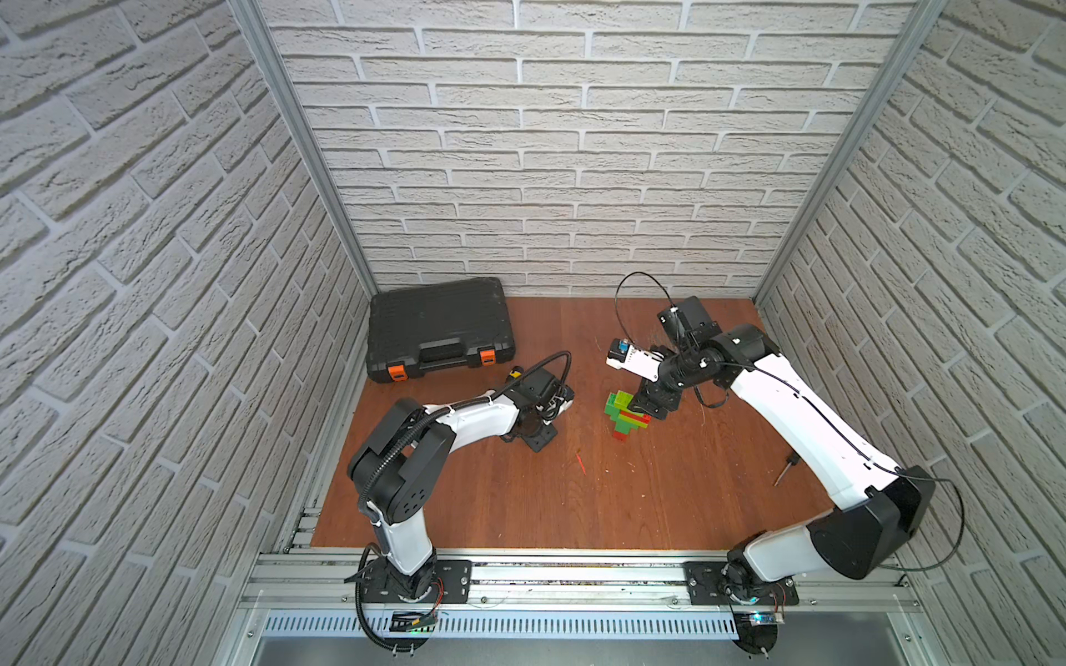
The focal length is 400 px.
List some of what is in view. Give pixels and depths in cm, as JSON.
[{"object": "black plastic tool case", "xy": [418, 332], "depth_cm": 104.6}]
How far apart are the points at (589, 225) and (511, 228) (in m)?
0.214
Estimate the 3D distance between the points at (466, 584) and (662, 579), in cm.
37.4
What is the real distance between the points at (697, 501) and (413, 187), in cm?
98.3
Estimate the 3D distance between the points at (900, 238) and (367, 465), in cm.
100.0
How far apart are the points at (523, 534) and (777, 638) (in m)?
0.486
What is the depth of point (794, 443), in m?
0.483
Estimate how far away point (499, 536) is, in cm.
81.2
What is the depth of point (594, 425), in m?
0.965
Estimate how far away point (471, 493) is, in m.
0.864
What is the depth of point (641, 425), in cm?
85.1
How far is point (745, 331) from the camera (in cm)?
54.1
